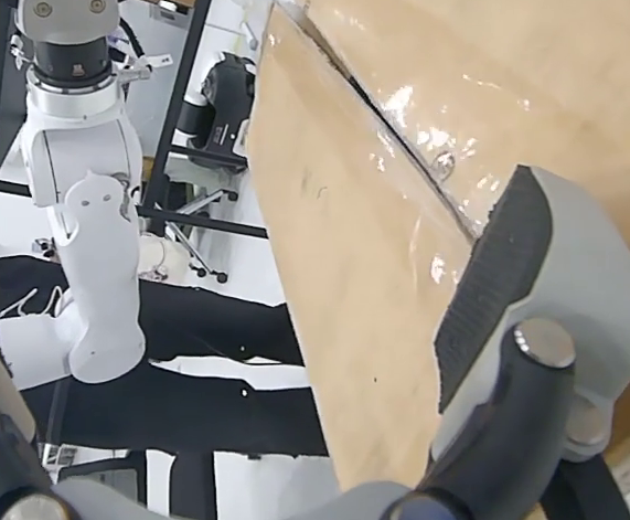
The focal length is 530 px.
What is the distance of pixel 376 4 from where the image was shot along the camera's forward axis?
23.2 centimetres

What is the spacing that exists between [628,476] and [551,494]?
0.06 meters

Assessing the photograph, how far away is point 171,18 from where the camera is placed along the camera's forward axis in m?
0.86

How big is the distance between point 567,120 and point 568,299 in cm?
6.7

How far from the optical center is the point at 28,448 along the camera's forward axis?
0.07 m

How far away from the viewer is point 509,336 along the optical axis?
8.3cm

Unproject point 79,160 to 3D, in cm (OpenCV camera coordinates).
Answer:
(-19.5, -7.2, 42.0)

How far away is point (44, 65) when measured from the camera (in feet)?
1.22

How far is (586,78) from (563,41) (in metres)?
0.01

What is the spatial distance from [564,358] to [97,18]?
38.6 cm

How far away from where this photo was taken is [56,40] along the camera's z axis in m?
0.35

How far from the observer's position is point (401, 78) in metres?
0.20

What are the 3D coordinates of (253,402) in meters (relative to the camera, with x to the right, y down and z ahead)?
(-0.115, 0.257, 1.004)

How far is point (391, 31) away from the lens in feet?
0.71

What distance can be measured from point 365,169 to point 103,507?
0.17m

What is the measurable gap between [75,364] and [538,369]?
585mm

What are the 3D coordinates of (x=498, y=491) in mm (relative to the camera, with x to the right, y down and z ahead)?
(21, 28, 73)

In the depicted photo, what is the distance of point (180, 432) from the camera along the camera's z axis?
95.0 centimetres
